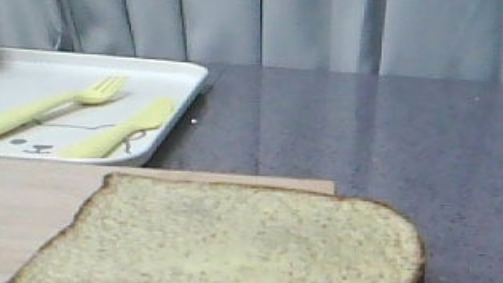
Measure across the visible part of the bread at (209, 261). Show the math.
Real size: about 14.1 cm
Edges: (37, 249), (424, 278)
Size in the image = sqrt((424 - 37)^2 + (278 - 249)^2) = 388 px
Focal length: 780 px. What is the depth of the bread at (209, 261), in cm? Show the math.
Depth = focal length * real size / size in the image = 780 * 14.1 / 388 = 28.3 cm
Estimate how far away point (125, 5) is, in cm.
73.9
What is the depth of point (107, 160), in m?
0.434
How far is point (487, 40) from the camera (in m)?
0.729
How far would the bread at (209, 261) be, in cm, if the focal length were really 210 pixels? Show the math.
Depth = focal length * real size / size in the image = 210 * 14.1 / 388 = 7.6 cm
